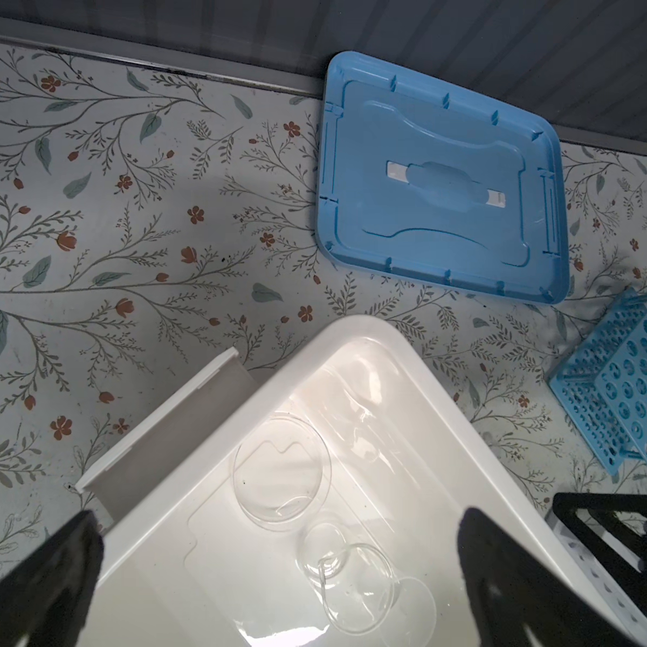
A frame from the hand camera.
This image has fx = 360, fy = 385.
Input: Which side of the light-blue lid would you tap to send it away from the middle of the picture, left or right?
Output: left
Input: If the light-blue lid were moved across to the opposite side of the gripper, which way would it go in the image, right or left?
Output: left
